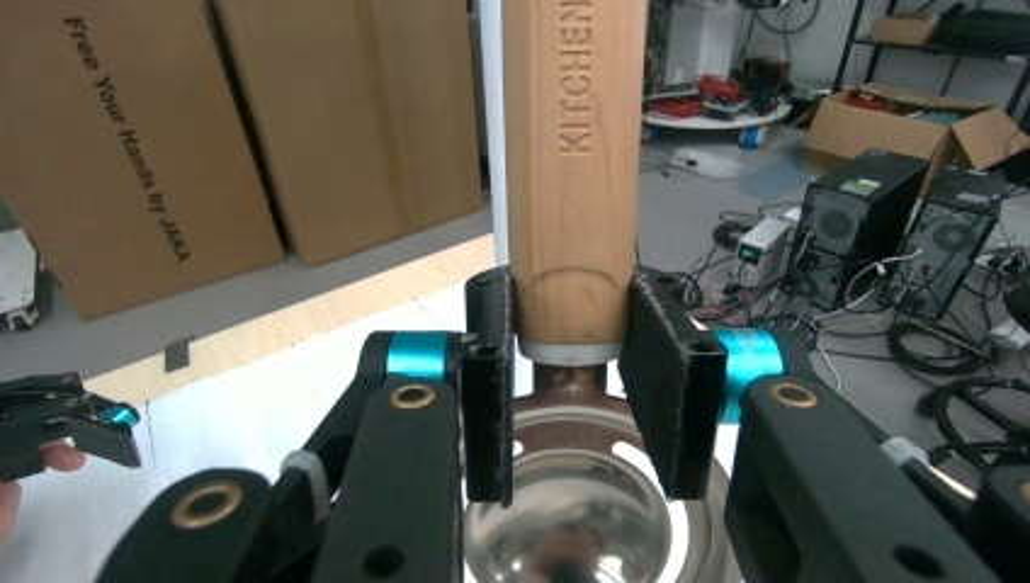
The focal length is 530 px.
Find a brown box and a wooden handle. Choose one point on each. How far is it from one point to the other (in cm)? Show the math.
Brown box: pixel (353, 66), depth: about 161.3 cm
Wooden handle: pixel (574, 40), depth: about 8.8 cm
Difference in the image plane: about 81.8 cm
Depth difference = 161.3 - 8.8 = 152.5 cm
Straight-line distance = sqrt(difference in the image plane^2 + depth difference^2) = sqrt(81.8^2 + 152.5^2) = 173.1 cm
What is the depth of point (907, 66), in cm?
252.1
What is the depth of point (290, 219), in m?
1.712
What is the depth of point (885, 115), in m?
2.038
